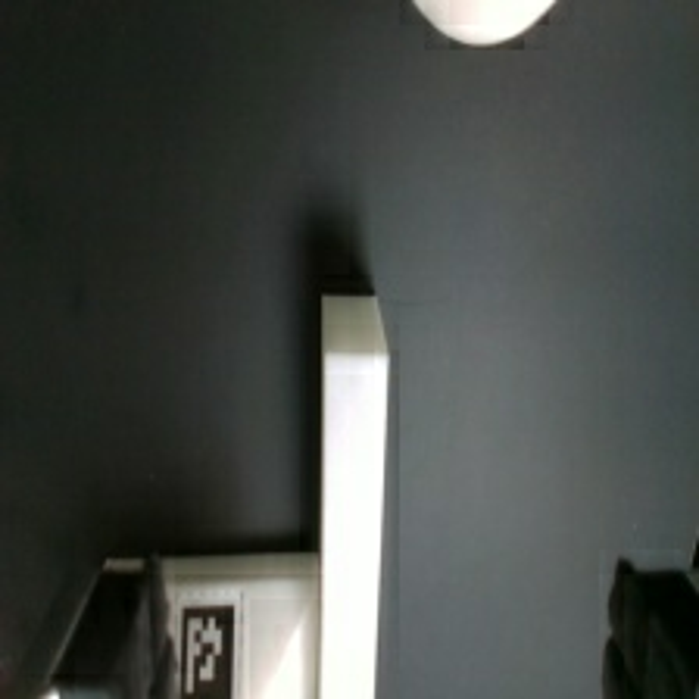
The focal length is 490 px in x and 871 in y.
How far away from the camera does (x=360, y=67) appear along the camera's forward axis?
0.539 feet

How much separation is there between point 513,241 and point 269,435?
10.1cm

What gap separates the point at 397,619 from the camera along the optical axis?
0.218 meters

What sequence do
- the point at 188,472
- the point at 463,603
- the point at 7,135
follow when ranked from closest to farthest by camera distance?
the point at 7,135 → the point at 188,472 → the point at 463,603

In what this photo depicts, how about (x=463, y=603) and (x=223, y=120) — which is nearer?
(x=223, y=120)

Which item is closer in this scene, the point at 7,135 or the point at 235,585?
the point at 7,135

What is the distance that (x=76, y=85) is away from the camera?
15.8cm

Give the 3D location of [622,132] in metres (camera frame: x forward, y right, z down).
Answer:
(0.177, 0.096, -0.043)

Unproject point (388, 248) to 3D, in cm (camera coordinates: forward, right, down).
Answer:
(17.9, 1.2, -2.0)

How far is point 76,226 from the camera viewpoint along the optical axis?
6.61 inches

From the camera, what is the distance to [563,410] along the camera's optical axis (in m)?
0.201

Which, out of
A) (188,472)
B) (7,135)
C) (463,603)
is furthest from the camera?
(463,603)

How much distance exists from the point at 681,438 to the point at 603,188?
7.8cm

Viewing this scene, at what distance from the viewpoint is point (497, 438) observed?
7.94 inches

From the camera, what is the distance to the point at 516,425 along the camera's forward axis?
201mm

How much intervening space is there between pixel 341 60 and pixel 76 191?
9.2cm

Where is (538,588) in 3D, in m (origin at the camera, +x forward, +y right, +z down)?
(0.221, 0.082, 0.061)

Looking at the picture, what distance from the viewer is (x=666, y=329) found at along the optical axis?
0.647ft

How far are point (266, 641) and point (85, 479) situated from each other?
0.078 m

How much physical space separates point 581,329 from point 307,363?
10.8 cm

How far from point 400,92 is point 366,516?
82 mm

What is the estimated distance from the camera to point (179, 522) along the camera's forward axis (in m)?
0.197

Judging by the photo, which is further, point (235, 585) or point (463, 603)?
point (463, 603)
